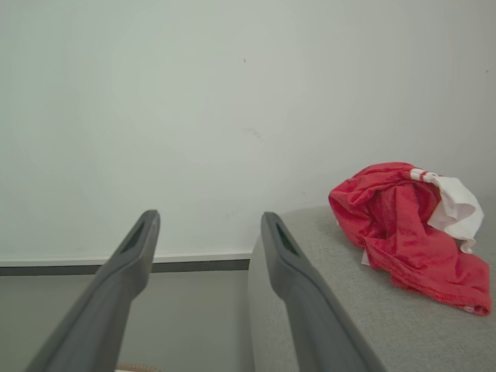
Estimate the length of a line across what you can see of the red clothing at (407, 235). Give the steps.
Physical span ~ 17.2 cm
Edge pixels: (364, 169), (453, 305)
Span in pixels = sqrt((453 - 364)**2 + (305 - 169)**2) = 163 px
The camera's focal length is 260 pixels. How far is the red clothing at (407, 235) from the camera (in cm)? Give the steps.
Depth = focal length * physical span / span in pixels = 260 * 17.2 / 163 = 27.4 cm
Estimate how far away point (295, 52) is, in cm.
55.2
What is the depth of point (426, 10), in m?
0.497
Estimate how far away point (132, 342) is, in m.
0.636
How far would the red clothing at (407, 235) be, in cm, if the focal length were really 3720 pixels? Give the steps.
Depth = focal length * physical span / span in pixels = 3720 * 17.2 / 163 = 392.5 cm
